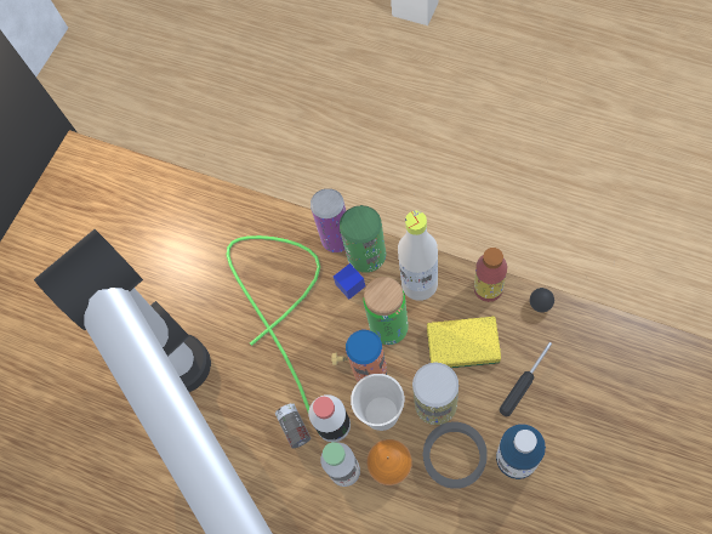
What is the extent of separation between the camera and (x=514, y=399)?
1.212 metres

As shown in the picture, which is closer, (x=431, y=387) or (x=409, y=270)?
(x=431, y=387)

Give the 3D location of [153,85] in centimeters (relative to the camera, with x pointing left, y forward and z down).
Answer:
(61.8, 249.9, -55.4)

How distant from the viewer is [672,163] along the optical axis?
2223 mm

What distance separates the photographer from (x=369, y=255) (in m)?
1.280

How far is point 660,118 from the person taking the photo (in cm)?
228.5

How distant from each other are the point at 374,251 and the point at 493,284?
19.6 cm

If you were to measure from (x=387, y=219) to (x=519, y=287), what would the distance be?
0.963m

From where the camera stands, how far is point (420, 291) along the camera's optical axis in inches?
50.37

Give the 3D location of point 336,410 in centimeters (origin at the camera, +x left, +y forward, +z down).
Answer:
(2.8, 115.1, 20.8)

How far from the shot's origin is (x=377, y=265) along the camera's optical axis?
1.327 meters

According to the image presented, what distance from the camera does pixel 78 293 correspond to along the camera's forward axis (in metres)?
0.796

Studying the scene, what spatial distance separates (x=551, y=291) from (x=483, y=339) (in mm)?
136

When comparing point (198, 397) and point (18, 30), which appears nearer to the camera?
point (198, 397)

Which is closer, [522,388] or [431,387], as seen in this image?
[431,387]

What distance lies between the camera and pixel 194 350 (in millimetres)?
1279

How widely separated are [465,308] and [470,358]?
97 mm
